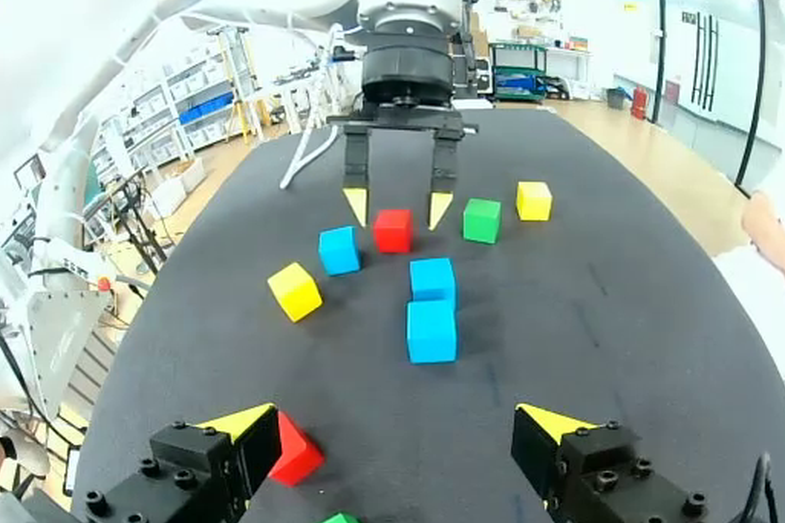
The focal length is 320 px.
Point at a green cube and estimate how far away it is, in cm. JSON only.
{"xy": [481, 219], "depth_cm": 28.2}
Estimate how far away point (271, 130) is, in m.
3.350
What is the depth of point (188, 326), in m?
0.265
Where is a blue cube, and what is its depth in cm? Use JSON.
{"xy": [338, 245], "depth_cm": 27.0}
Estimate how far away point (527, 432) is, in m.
0.090
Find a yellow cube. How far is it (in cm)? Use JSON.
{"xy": [294, 288], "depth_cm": 23.9}
